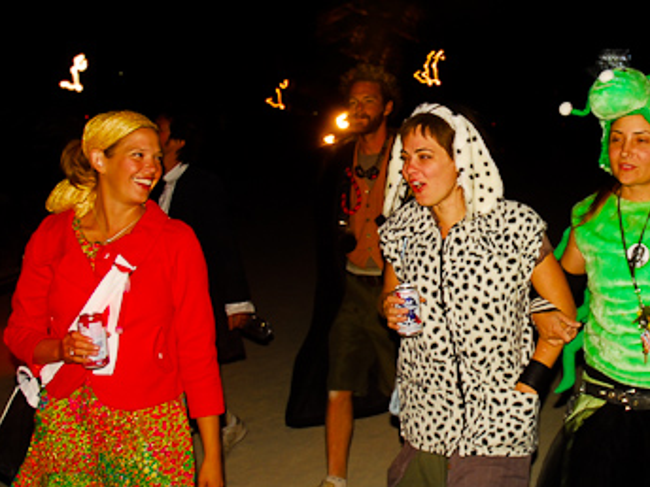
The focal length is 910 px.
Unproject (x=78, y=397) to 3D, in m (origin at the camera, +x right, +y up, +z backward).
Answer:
(-0.79, -0.50, -3.07)

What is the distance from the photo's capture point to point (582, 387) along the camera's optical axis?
3.46m

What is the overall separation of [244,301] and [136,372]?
6.72 ft

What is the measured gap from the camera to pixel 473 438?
125 inches

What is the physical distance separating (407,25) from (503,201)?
8.69 ft

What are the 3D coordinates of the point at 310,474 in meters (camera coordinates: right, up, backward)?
(-0.08, -1.37, -5.43)

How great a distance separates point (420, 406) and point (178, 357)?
0.89m

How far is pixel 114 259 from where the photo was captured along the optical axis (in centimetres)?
301

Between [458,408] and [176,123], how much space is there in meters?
2.60

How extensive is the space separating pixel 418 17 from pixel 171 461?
12.5 feet

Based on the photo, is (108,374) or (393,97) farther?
(393,97)

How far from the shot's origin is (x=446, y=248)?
10.7ft

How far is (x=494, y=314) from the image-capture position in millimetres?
3169

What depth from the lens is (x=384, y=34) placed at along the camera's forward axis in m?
5.25

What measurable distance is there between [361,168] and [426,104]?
1347 millimetres

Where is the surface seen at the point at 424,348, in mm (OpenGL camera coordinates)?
(366, -386, -3318)

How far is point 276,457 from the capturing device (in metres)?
5.73

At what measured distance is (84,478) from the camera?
3064mm

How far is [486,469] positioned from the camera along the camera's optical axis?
3161 mm

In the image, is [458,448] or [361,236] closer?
[458,448]

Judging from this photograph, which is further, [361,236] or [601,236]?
[361,236]
